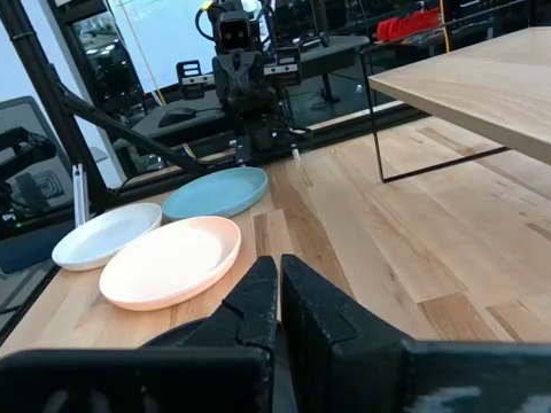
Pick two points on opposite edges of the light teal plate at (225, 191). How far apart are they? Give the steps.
Actual span ≈ 18.4 cm
Edges: (163, 212), (266, 181)
Span in the image = √((266 − 163)² + (212 − 181)²) = 108 px
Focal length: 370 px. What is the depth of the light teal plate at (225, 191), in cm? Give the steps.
Depth = focal length × actual span ÷ span in the image = 370 × 18.4 ÷ 108 = 63.0 cm
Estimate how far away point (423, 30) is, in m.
2.44
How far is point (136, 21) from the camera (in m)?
3.09
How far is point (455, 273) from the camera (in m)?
0.33
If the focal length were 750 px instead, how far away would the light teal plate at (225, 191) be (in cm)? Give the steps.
Depth = focal length × actual span ÷ span in the image = 750 × 18.4 ÷ 108 = 127.8 cm
